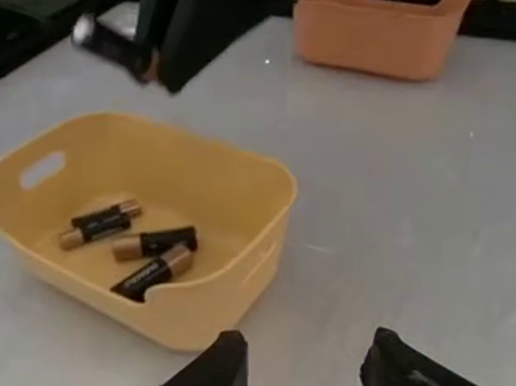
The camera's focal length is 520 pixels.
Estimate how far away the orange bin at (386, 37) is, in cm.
47.5
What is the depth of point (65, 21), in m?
0.585
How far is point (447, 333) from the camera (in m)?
0.266
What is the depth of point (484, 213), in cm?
33.6
